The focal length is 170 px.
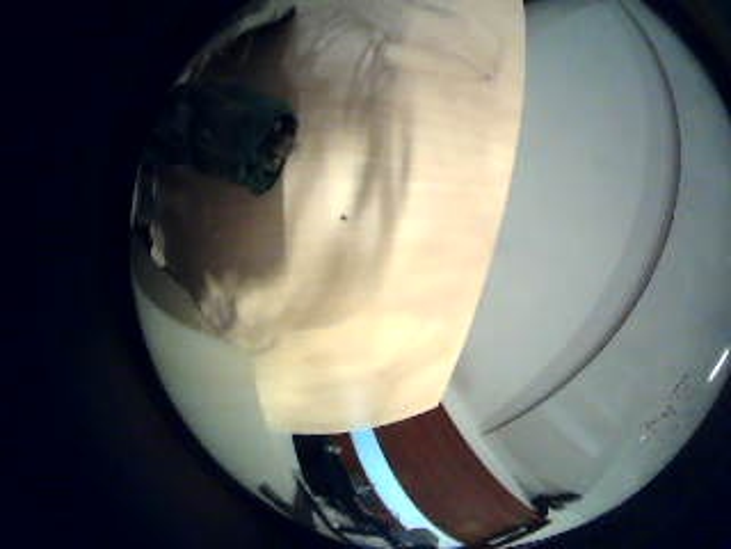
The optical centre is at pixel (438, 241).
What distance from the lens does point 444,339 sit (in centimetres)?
13.2

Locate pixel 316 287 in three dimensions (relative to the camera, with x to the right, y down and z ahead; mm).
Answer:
(-55, 20, 65)

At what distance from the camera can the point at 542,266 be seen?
0.523 metres

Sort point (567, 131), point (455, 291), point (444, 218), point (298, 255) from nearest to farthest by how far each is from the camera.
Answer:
1. point (298, 255)
2. point (444, 218)
3. point (455, 291)
4. point (567, 131)

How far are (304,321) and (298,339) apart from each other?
0.66 inches

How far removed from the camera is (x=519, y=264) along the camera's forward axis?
60.5cm

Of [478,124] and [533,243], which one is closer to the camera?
[478,124]

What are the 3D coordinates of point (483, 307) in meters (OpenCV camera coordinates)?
(0.216, 0.322, 0.794)

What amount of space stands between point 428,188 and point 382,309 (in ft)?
0.223

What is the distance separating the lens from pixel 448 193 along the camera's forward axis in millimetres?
79

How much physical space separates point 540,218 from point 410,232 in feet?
1.859

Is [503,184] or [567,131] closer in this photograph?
[503,184]

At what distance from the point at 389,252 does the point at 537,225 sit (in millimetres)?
578

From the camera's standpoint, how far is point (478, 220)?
95mm

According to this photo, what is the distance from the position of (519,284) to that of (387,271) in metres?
0.642

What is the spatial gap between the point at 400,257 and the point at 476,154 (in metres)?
0.062

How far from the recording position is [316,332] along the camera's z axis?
2.87 inches

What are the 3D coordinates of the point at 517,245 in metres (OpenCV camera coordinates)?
(0.293, 0.015, 0.607)

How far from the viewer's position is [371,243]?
0.070 metres

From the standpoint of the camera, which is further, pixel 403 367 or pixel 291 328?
pixel 403 367

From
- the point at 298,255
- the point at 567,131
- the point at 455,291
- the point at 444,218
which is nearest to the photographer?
the point at 298,255

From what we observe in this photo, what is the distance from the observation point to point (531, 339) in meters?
0.558

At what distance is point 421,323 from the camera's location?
109 millimetres
